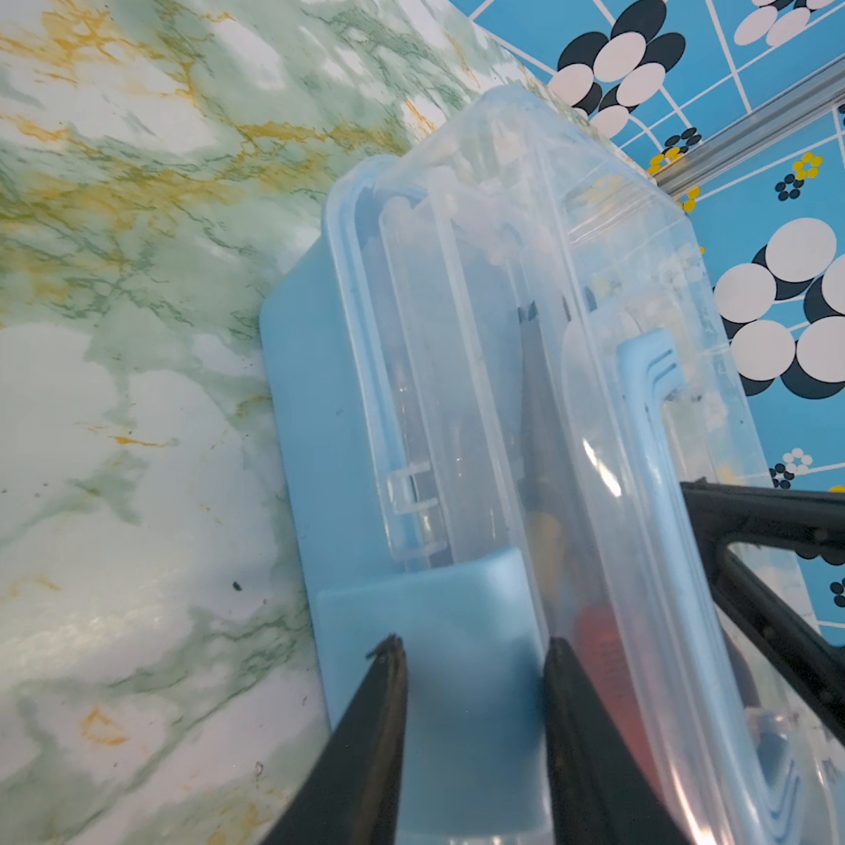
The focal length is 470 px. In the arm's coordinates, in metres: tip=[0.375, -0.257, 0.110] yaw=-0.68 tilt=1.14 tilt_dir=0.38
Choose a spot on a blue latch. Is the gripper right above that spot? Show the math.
Blue latch: at (462, 607)
Spot straight below the gripper: (469, 665)
Offset right in the image ≈ -0.002 m
Offset up in the image ≈ 0.010 m
Image right, in the arm's axes = (cos(yaw), sin(yaw)) = (cos(-0.68), sin(-0.68)) = (0.778, -0.629)
Image up, in the arm's axes = (-sin(yaw), cos(yaw)) = (0.629, 0.778)
Move = offset right · image right + offset up · image up = -0.002 · (0.778, -0.629) + 0.010 · (0.629, 0.778) = (0.005, 0.009) m
Goal = tip + move = (0.375, -0.257) + (0.005, 0.009) = (0.380, -0.248) m
Distance to move = √(0.005² + 0.009²) = 0.010 m
Lined up (within 0.02 m)? 0.010 < 0.02, so yes
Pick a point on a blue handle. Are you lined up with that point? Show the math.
Blue handle: at (656, 410)
Spot straight below the gripper: (469, 665)
Offset right in the image ≈ 0.035 m
Offset up in the image ≈ 0.053 m
Image right, in the arm's axes = (cos(yaw), sin(yaw)) = (cos(-0.68), sin(-0.68)) = (0.778, -0.629)
Image up, in the arm's axes = (-sin(yaw), cos(yaw)) = (0.629, 0.778)
Move = offset right · image right + offset up · image up = 0.035 · (0.778, -0.629) + 0.053 · (0.629, 0.778) = (0.061, 0.019) m
Goal = tip + move = (0.375, -0.257) + (0.061, 0.019) = (0.436, -0.238) m
Distance to move = √(0.061² + 0.019²) = 0.064 m
Lined up (within 0.02 m)? 0.064 ≥ 0.02, so no
